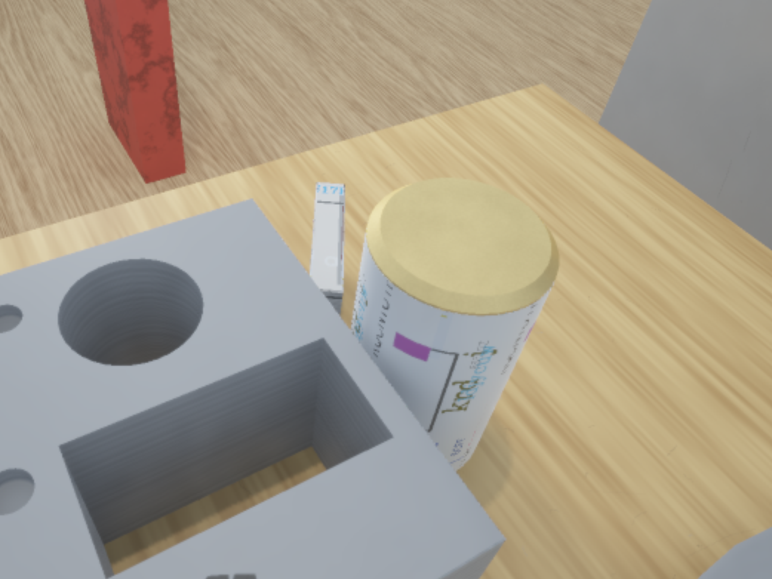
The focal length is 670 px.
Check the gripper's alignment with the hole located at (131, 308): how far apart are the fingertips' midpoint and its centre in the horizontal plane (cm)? approximately 13.6 centimetres
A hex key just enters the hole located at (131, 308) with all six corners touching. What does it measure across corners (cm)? approximately 5.2 centimetres
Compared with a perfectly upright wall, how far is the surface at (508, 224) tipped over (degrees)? approximately 90 deg
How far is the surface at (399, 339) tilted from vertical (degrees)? approximately 0 deg
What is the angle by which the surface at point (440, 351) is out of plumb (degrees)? approximately 0 deg
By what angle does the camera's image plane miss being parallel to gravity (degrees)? approximately 47 deg
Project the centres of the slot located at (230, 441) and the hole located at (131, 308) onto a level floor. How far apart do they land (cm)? approximately 6.8 centimetres
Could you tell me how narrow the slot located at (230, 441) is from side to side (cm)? approximately 4.7 centimetres
